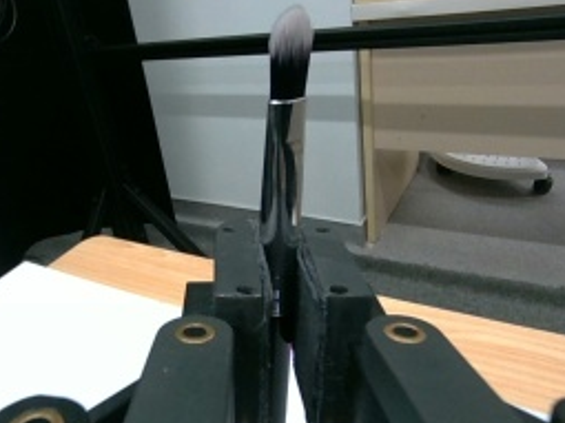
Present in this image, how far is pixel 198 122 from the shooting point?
62.00 inches

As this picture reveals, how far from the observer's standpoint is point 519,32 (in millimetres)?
850

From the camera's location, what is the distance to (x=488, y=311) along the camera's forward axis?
49.67 inches

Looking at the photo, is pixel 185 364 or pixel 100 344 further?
pixel 100 344

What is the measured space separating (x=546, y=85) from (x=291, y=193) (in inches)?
50.69

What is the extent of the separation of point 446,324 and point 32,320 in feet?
1.194

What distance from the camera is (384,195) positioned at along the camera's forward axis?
158.7cm

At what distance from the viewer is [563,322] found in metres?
1.206

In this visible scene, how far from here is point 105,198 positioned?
1.519 metres

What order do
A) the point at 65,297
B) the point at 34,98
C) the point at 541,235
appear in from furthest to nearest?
the point at 541,235 > the point at 34,98 > the point at 65,297

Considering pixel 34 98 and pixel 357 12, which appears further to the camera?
pixel 34 98

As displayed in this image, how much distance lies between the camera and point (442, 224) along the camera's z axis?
1.621 meters

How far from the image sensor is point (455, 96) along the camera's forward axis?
1278 mm

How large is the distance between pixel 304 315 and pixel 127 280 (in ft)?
1.456

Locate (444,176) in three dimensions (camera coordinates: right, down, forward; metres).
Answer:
(0.609, -0.133, 1.915)

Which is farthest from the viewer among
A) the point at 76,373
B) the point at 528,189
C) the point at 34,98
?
the point at 528,189

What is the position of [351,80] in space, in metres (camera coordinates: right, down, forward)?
(0.180, -0.349, 1.330)

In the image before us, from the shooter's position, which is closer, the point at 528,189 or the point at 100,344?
the point at 100,344

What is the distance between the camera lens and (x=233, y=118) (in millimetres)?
1518

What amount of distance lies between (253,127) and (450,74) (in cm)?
56.9

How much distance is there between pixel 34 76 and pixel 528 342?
1419 mm

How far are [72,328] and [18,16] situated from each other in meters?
1.228

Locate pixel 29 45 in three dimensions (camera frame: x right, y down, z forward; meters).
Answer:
(-0.726, -0.479, 1.329)
